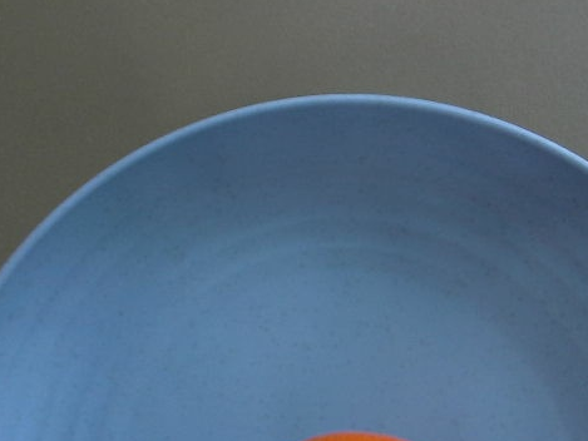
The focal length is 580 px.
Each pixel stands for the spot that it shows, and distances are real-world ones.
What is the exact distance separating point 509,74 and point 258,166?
0.289 feet

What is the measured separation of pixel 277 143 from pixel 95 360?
8.1 cm

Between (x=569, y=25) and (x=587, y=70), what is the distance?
1.6 centimetres

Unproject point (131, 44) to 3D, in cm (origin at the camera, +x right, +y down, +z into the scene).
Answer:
(-5.5, -6.0, 19.6)

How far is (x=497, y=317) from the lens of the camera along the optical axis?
16.7cm

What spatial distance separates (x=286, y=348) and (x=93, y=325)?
0.056m

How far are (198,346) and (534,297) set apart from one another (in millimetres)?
98

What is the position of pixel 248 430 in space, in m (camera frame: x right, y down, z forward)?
(-0.013, 0.061, 0.170)

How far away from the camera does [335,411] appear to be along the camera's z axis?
0.168 meters

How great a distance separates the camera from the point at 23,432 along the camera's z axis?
0.160m

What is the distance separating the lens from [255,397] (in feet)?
0.562

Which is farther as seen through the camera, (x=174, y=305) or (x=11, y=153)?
(x=11, y=153)

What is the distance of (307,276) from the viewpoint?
0.174 meters

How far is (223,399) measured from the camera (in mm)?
172

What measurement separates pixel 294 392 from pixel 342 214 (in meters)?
0.054

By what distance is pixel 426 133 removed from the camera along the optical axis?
0.157 metres

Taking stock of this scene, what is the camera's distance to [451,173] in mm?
161

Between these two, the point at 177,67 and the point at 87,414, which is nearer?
the point at 87,414

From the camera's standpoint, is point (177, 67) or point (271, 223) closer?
point (271, 223)

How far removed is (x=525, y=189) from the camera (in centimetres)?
15.8

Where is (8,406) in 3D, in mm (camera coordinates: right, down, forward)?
(-77, 50, 158)
